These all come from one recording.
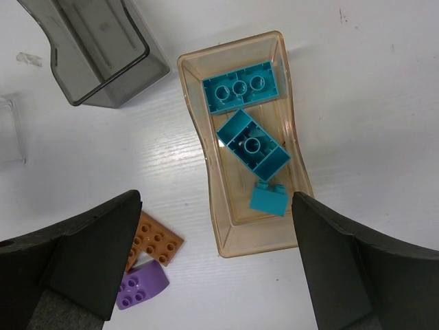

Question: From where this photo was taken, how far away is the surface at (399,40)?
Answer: 23.9 centimeters

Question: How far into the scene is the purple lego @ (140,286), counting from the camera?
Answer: 27.1 centimeters

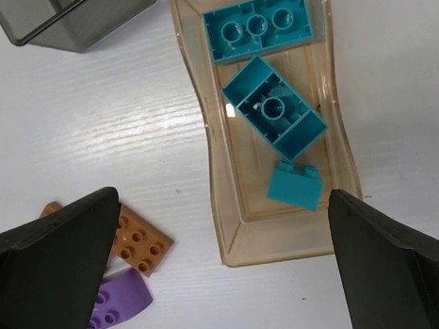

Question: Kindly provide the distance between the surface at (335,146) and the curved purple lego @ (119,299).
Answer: 18.8 centimeters

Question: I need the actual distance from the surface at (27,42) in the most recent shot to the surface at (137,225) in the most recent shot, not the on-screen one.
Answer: 13.8 centimeters

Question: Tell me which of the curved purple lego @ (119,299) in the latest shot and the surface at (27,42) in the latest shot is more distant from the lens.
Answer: The curved purple lego @ (119,299) in the latest shot

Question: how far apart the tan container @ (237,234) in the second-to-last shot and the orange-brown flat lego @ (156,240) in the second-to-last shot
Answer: 8.4 centimeters

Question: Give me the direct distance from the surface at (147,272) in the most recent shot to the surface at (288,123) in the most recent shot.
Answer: 14.9 centimeters

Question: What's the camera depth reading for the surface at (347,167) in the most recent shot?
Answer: 24.8 centimeters

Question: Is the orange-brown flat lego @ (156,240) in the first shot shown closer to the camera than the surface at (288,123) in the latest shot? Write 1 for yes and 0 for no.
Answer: 0

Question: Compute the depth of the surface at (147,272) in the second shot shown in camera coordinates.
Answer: 27.3 centimeters

